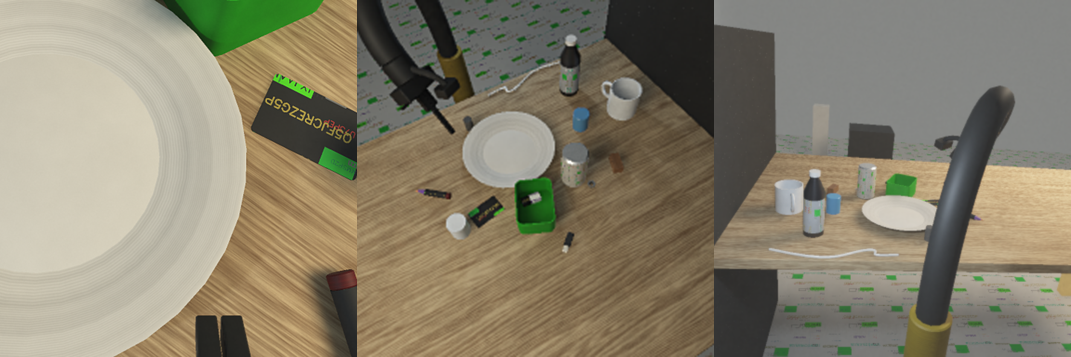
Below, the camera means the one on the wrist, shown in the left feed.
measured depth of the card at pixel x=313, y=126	29 cm
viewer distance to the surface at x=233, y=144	26 cm
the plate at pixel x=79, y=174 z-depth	26 cm
